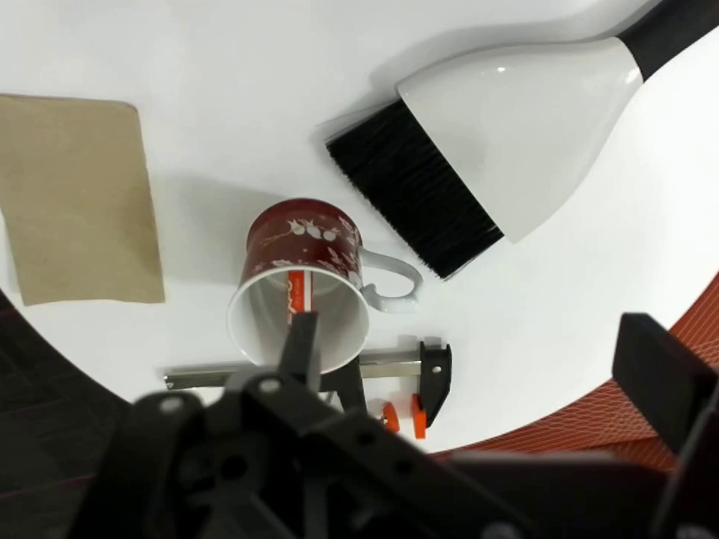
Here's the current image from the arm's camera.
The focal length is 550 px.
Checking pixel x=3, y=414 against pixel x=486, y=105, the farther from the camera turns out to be pixel x=3, y=414.
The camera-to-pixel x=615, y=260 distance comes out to 45.3 centimetres.
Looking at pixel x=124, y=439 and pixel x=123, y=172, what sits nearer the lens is pixel x=124, y=439.
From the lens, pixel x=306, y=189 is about 40.4 centimetres away.
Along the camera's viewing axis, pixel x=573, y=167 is 37.6 centimetres out.
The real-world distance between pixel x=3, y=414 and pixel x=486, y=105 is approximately 163.0 centimetres.
